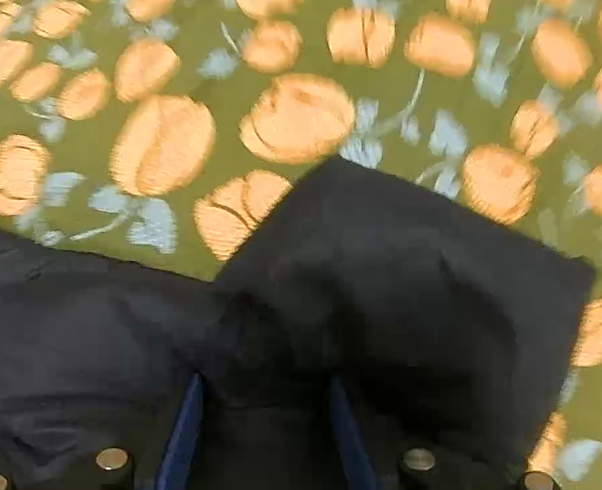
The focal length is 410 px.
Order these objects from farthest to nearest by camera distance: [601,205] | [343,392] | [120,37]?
[120,37] → [601,205] → [343,392]

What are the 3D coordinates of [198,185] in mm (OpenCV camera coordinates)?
(-50, -30, 198)

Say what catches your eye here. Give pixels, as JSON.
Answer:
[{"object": "jacket", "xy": [403, 292]}]

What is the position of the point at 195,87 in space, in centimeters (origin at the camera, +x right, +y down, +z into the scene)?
(-5.7, -9.0, 21.5)

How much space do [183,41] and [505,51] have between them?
0.651 ft

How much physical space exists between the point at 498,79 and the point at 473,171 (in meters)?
0.07

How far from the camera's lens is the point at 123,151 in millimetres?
207

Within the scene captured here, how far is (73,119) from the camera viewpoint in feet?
0.71

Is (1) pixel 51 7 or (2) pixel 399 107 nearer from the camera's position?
(2) pixel 399 107

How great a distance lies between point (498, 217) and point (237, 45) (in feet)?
0.57

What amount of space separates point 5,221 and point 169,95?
12.5cm

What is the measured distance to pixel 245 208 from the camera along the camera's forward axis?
0.19 m

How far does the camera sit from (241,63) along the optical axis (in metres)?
0.22

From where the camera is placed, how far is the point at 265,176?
0.20 metres

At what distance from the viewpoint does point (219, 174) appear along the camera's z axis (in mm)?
199

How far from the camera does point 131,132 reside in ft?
0.69

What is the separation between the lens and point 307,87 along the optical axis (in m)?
0.21

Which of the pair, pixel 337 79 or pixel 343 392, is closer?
pixel 343 392
